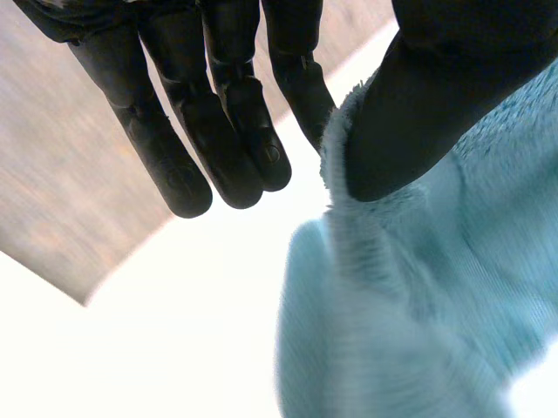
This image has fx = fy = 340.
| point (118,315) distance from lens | 50.3 cm. |
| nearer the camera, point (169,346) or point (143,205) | Point (169,346). |
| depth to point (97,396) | 38.7 cm. |
